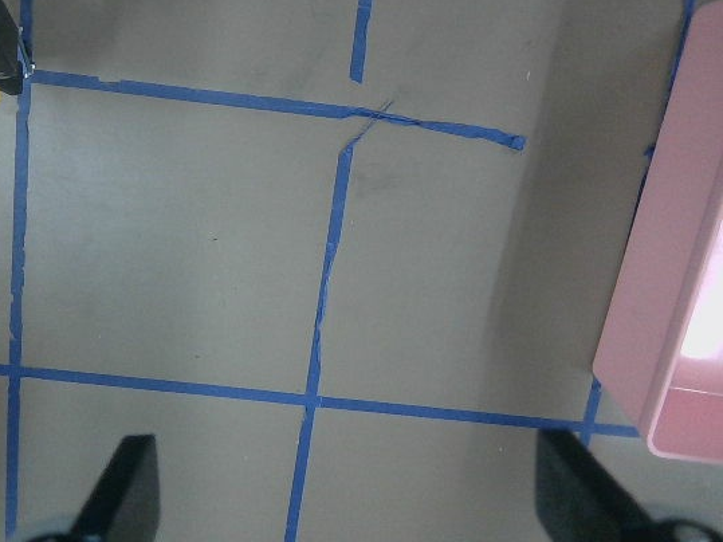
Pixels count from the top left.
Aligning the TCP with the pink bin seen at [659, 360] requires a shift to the right.
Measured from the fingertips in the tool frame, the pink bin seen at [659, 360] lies 22.9 cm right, 6.1 cm down and 25.3 cm forward.
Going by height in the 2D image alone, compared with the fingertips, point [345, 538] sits lower.
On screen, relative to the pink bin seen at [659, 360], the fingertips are lower.
